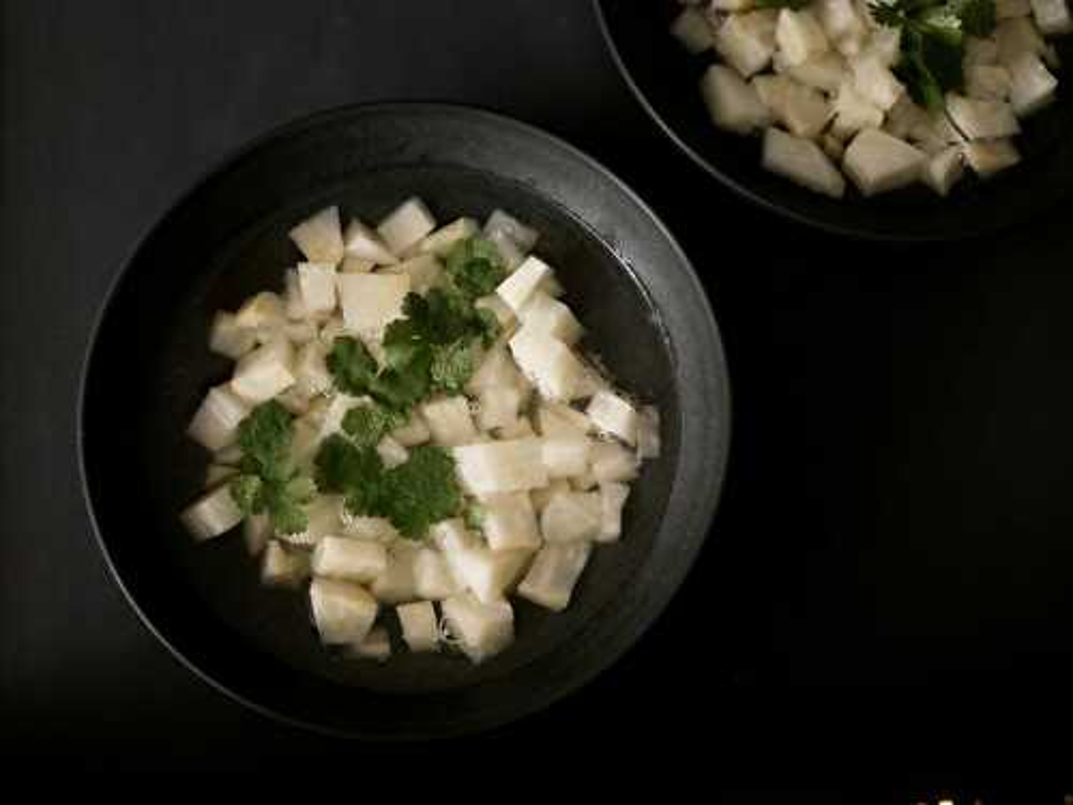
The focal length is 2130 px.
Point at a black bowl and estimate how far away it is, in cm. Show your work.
Position in the image: (254, 258)
Edge pixels: (106, 554), (685, 265)
Apparent size = √((685 - 106)² + (554 - 265)²) = 647 px
Physical size ≈ 18.8 cm
Distance from the camera = focal length · physical size / apparent size = 2130 · 18.8 / 647 = 61.9 cm
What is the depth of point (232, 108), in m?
0.664
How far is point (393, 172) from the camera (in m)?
0.630
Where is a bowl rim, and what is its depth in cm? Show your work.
Position in the image: (211, 177)
Edge pixels: (76, 408), (732, 415)
Apparent size = √((732 - 76)² + (415 - 408)²) = 656 px
Physical size ≈ 18.8 cm
Distance from the camera = focal length · physical size / apparent size = 2130 · 18.8 / 656 = 61.0 cm
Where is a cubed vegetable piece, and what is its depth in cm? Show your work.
Position in the image: (501, 466)
Edge pixels: (456, 466), (544, 466)
Apparent size = 544 - 456 = 88 px
Physical size ≈ 2.5 cm
Distance from the camera = focal length · physical size / apparent size = 2130 · 2.5 / 88 = 60.5 cm
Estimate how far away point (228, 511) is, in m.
0.612
